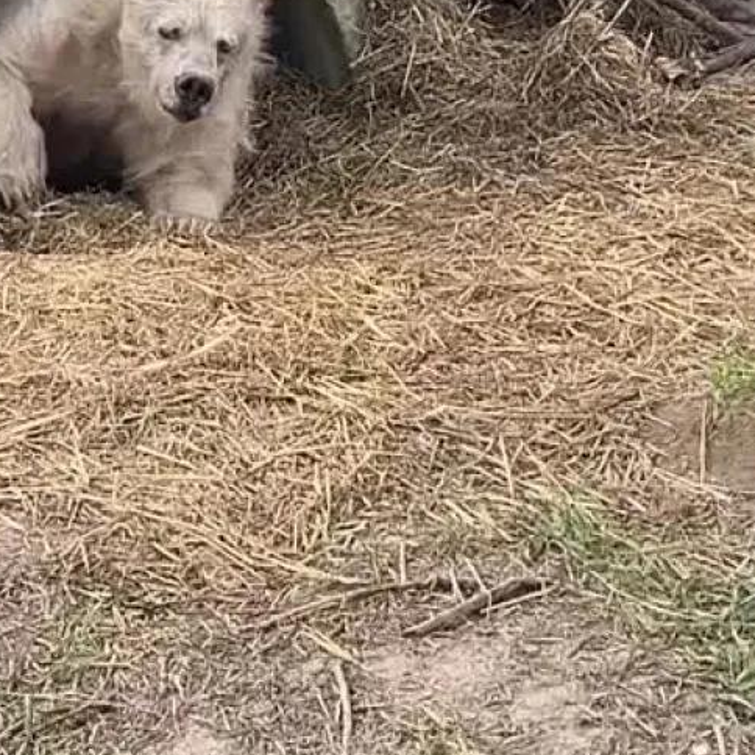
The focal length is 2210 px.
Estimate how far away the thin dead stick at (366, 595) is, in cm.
322.3
